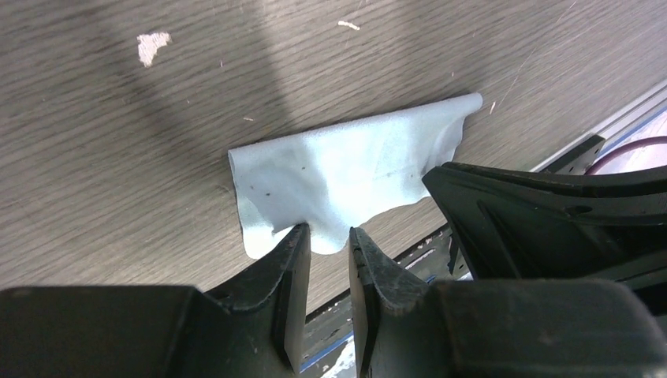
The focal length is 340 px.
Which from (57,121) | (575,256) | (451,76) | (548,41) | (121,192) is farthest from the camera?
(548,41)

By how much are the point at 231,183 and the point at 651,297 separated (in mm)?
162

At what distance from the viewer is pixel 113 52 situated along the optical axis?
89mm

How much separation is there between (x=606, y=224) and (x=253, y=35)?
142 mm

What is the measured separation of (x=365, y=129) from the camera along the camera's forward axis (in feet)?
0.488

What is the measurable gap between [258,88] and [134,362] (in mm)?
100

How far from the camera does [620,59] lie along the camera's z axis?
0.265 meters

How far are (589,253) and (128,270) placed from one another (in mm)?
186

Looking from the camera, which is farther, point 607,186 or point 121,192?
point 607,186

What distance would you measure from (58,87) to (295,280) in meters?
0.079

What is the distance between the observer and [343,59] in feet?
0.420

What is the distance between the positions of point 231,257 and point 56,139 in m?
0.085

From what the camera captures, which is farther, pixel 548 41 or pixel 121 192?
pixel 548 41

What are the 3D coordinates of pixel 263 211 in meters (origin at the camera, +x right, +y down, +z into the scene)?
(-0.030, 0.010, 0.149)

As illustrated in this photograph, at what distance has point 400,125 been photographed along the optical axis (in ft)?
0.523

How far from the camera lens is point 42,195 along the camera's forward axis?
0.324 ft

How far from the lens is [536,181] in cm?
16.5

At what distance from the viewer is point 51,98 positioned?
0.087 m

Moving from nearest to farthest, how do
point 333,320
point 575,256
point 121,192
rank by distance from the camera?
1. point 121,192
2. point 575,256
3. point 333,320

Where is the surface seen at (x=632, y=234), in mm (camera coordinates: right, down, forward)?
(111, 17, 125)

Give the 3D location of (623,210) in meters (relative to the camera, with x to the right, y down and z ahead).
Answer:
(0.106, 0.008, 0.124)

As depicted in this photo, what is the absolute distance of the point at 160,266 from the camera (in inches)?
5.43

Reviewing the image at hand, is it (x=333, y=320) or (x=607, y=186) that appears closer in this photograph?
(x=607, y=186)
